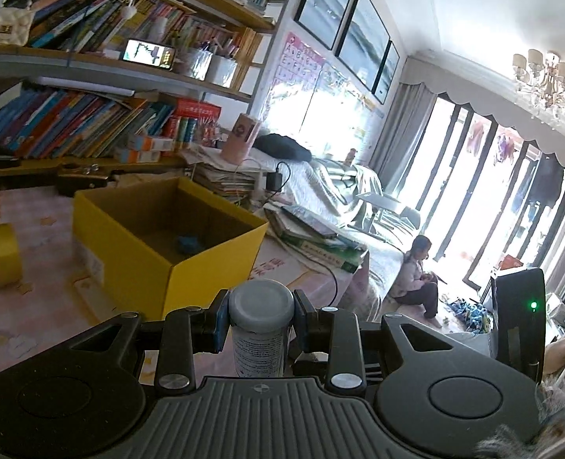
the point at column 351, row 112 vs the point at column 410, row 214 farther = point at column 410, row 214
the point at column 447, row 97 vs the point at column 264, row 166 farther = point at column 447, row 97
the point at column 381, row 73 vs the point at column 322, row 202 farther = point at column 381, row 73
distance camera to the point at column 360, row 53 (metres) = 2.1
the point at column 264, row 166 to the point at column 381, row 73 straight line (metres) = 2.5
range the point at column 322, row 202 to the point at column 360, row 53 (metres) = 1.4
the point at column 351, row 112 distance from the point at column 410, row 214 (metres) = 1.3
